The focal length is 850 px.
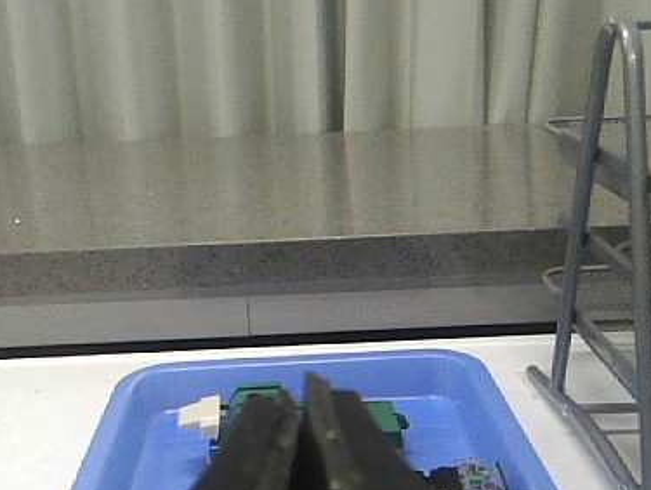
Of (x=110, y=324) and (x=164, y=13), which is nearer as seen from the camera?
(x=110, y=324)

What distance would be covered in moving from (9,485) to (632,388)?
381 mm

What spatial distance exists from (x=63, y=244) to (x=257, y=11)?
2.045 feet

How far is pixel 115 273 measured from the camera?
0.712m

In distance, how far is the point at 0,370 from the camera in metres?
0.702

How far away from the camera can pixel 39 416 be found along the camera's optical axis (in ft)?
2.042

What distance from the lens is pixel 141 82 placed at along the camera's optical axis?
3.988 feet

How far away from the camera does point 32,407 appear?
638 millimetres

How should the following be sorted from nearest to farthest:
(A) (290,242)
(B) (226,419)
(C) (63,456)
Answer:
1. (B) (226,419)
2. (C) (63,456)
3. (A) (290,242)

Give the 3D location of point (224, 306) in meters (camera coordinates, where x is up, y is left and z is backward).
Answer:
(-0.053, 0.087, -0.731)

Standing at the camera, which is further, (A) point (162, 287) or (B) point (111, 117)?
(B) point (111, 117)

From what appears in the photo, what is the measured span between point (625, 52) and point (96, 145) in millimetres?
905

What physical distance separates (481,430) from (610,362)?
0.296 feet

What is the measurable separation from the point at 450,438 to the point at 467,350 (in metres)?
0.153

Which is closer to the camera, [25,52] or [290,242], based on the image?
[290,242]

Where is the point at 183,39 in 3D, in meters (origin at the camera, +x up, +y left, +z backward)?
(0.297, 0.206, -1.227)

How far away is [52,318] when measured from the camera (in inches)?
28.63

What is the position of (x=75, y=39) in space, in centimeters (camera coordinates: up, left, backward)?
(29.9, 36.3, -123.3)

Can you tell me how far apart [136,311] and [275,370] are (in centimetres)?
16.7

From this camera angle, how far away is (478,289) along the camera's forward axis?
0.734 m

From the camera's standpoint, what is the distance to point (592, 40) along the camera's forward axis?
1274 millimetres

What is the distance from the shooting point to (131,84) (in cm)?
120.8

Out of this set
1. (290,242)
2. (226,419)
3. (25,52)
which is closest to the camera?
(226,419)
